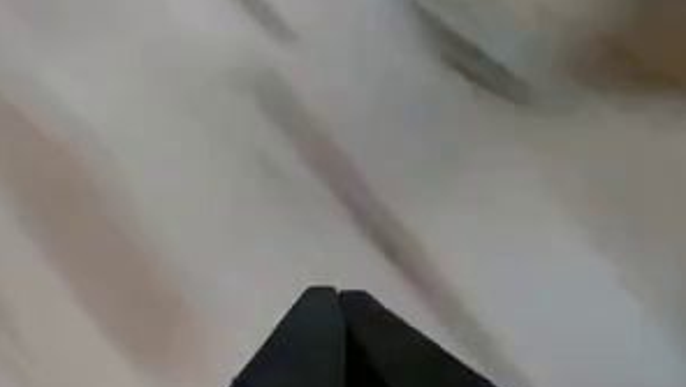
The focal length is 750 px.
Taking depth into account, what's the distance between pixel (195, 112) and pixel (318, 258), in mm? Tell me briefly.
Around 55 mm, point to point.
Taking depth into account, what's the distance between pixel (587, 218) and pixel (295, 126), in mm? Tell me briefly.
Around 80 mm, point to point.
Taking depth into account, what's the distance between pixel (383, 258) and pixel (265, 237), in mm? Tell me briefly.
Around 35 mm, point to point.
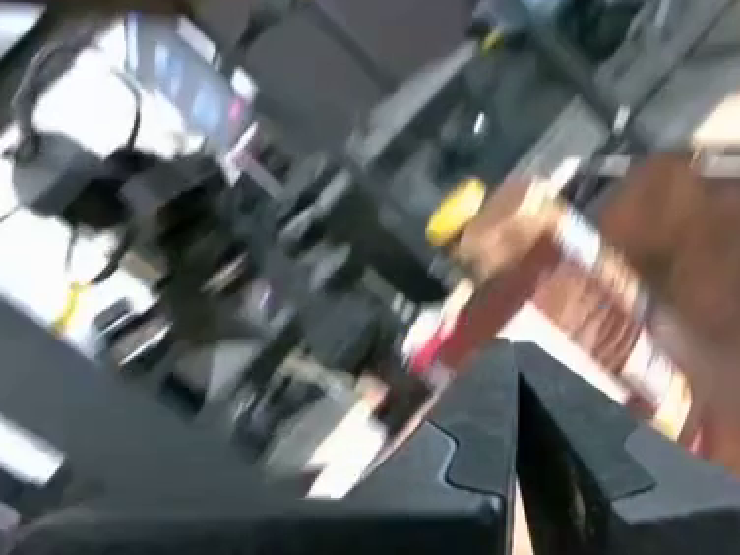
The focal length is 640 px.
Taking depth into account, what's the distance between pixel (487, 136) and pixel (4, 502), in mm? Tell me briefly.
Around 2995 mm, point to point.
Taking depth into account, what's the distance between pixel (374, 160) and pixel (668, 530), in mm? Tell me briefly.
Around 1174 mm, point to point.
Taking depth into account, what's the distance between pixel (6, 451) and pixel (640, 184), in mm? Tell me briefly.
Around 724 mm, point to point.
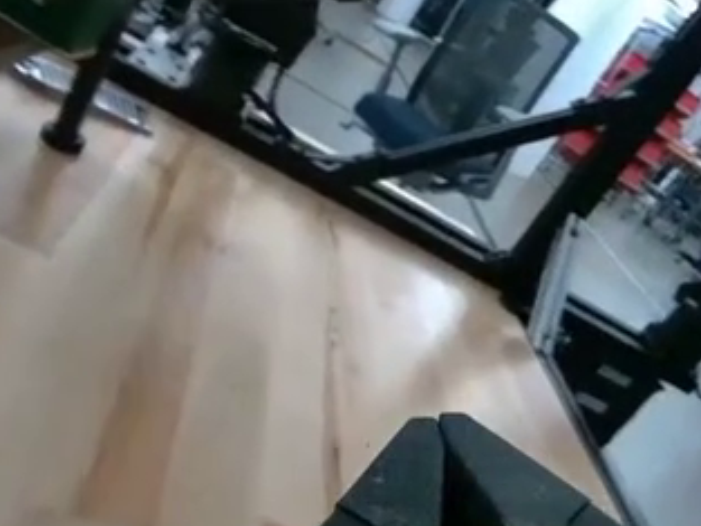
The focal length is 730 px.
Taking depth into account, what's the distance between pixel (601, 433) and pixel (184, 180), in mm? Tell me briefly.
Around 592 mm, point to point.
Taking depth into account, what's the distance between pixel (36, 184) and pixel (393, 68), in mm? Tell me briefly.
Around 2943 mm, point to point.
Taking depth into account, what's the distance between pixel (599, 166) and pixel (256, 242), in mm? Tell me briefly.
Around 385 mm, point to point.
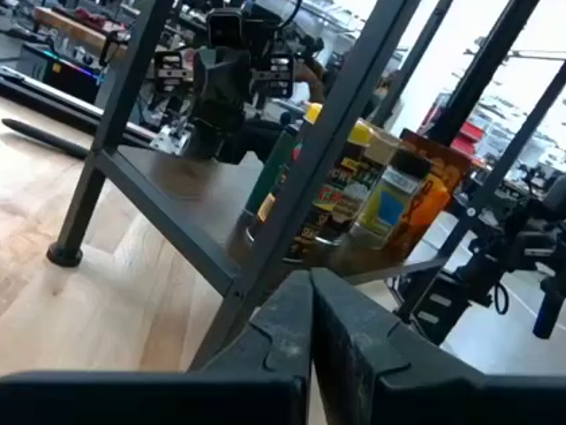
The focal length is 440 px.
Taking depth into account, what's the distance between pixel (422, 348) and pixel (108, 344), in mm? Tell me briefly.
Around 313 mm, point to point.
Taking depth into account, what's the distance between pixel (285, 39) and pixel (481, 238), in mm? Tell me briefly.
Around 572 mm, point to point.
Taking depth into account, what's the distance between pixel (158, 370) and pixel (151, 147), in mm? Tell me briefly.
Around 485 mm, point to point.
